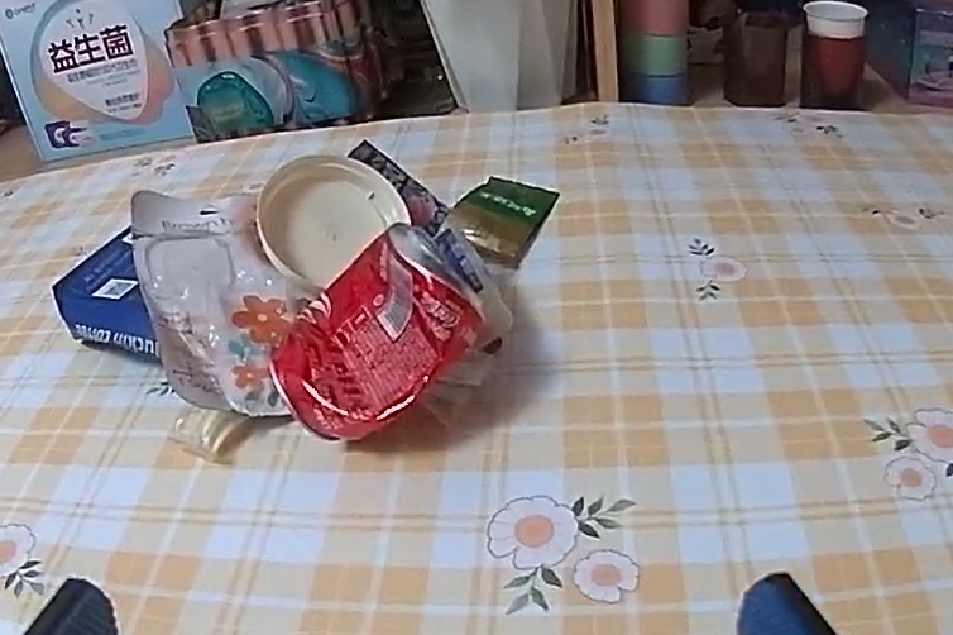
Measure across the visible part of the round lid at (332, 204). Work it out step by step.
Physical size ~ 8.4 cm
Edge pixels: (267, 254), (376, 172)
Apparent size = sqrt((376 - 267)**2 + (254 - 172)**2) = 136 px
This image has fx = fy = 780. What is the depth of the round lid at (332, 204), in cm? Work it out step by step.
Distance from the camera = focal length * physical size / apparent size = 780 * 8.4 / 136 = 48.2 cm
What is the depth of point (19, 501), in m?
0.384
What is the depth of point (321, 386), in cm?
35.7
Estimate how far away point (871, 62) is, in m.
0.786
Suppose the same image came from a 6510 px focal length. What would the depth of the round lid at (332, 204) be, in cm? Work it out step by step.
Distance from the camera = focal length * physical size / apparent size = 6510 * 8.4 / 136 = 402.1 cm
